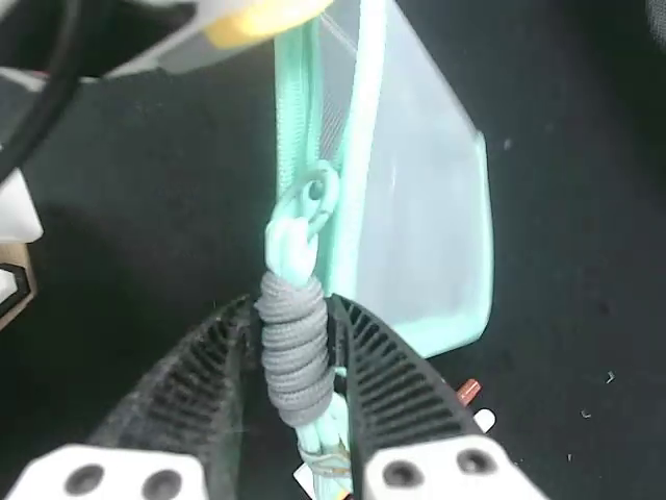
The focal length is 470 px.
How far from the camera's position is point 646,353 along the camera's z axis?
33.0 cm

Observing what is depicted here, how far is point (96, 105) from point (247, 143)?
80 millimetres

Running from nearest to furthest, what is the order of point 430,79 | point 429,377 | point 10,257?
point 429,377 < point 10,257 < point 430,79

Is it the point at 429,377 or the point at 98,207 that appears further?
the point at 98,207

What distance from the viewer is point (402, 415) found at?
3.55 inches

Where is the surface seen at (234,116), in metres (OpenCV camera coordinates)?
(-0.065, -0.077, 0.269)

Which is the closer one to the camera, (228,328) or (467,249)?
(228,328)

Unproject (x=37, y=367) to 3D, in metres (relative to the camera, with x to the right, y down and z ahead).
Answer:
(-0.150, 0.057, 0.228)

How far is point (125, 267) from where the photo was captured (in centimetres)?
24.4

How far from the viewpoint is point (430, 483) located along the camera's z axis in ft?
0.237

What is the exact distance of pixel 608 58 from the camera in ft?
1.153

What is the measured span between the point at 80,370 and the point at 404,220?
0.192 metres

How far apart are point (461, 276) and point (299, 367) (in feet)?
0.635

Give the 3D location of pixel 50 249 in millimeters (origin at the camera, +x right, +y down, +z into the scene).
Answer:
(-149, 0, 236)

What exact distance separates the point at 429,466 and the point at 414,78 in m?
0.272

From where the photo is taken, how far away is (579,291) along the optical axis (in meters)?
0.319

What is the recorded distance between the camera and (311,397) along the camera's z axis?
0.126 meters

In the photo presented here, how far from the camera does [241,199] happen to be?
0.265m

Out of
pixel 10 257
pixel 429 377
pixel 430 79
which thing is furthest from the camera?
pixel 430 79

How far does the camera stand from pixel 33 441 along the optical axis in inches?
8.81

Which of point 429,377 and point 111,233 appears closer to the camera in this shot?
point 429,377

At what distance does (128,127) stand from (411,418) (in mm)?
231

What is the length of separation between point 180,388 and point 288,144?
0.081 m
